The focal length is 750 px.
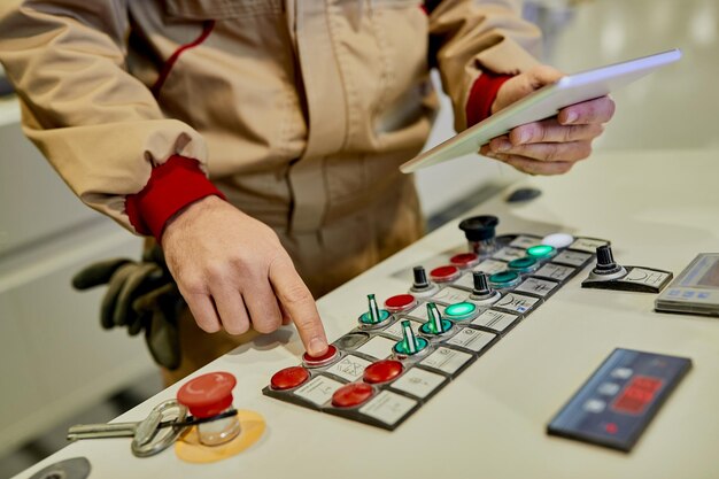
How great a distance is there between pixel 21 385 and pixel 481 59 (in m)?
0.99

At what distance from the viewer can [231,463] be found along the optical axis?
52 centimetres

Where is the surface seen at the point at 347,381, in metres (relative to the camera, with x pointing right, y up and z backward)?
(-0.01, -0.11, -0.59)

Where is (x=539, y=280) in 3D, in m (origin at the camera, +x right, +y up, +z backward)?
(0.17, -0.04, -0.71)

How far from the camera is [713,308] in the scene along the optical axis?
0.60 meters

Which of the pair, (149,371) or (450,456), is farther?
(149,371)

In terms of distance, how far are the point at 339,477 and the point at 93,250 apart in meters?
1.04

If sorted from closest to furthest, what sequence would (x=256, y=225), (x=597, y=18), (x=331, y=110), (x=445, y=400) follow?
(x=445, y=400)
(x=256, y=225)
(x=331, y=110)
(x=597, y=18)

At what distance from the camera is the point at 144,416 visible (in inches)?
23.9

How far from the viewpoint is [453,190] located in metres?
2.39

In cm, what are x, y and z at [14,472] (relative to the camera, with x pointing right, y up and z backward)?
(-61, -41, -132)

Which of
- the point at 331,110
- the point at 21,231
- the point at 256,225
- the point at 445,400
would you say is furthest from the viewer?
the point at 21,231

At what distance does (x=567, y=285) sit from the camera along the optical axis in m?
0.70

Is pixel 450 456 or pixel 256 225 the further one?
pixel 256 225

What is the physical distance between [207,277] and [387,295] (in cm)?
19

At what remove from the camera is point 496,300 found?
68 centimetres

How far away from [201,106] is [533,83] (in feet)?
1.23

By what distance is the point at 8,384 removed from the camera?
1308 millimetres

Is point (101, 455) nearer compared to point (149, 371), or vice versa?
point (101, 455)

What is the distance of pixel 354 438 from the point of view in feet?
1.73

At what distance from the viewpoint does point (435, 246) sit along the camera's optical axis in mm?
884

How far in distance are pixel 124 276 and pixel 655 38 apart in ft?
3.79

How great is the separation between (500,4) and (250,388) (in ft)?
2.06
